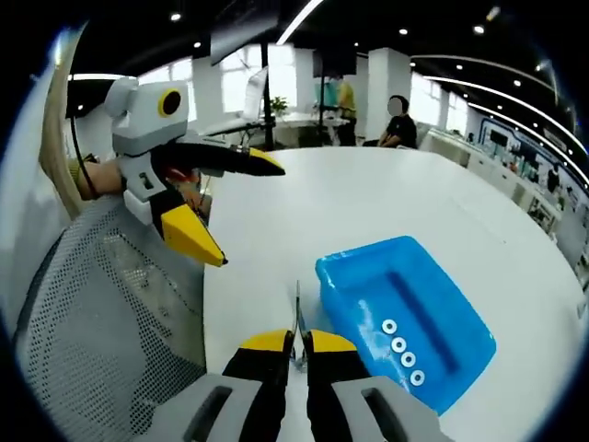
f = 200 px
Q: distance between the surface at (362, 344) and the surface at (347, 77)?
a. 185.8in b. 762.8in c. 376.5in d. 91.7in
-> a.
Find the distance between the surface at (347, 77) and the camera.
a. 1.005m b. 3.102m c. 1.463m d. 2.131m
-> b.
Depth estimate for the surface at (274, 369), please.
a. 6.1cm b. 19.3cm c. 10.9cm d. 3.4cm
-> a.
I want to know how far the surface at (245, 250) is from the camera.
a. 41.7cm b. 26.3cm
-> b.
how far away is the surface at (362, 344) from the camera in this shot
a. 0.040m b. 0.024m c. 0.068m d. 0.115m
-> d.
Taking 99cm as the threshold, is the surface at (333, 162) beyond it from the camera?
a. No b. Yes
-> a.
